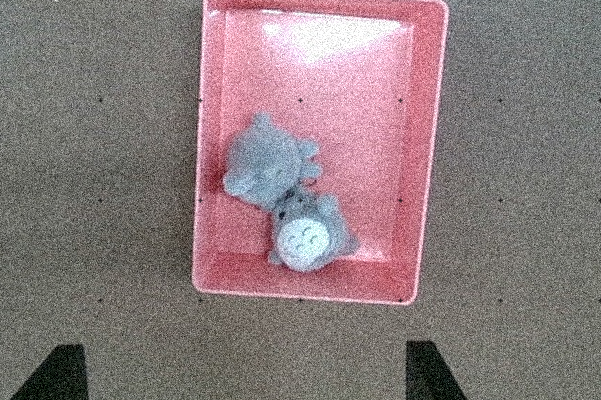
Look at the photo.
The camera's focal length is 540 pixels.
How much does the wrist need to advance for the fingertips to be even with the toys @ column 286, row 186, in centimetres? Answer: ~44.5cm
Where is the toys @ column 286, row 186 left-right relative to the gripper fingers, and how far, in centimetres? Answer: right 2.0cm
